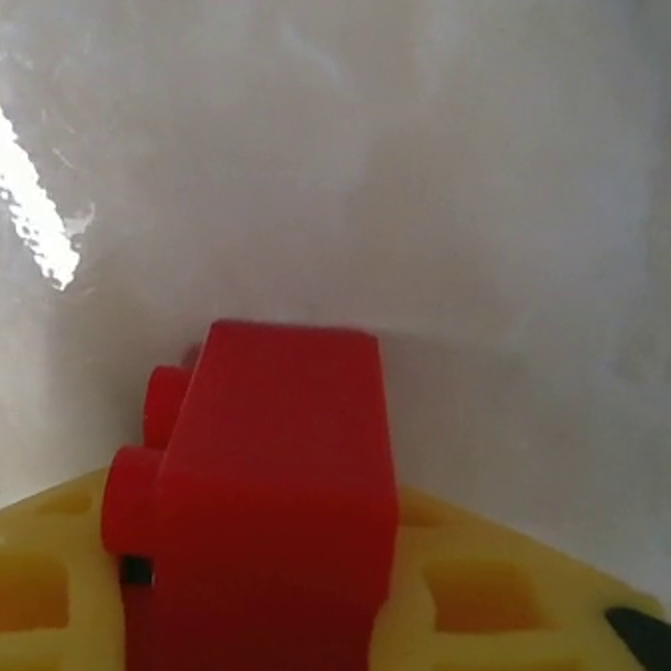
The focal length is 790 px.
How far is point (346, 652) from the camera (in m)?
0.057
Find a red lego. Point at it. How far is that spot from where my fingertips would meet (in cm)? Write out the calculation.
Where the fingertips would meet: pixel (249, 520), depth ≈ 9.3 cm
Red lego: pixel (254, 500), depth ≈ 6.1 cm
Ahead = object depth - fingertip depth = 6.1 - 9.3 = -3.2 cm
Right of the fingertips ≈ 0.0 cm
Down from the fingertips ≈ -1.4 cm
Straight-line distance = √(ahead² + right² + down²) = √((-3.2)² + 0.0² + (-1.4)²) = 3.5 cm
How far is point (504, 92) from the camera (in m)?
0.081
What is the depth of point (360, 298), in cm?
8.9
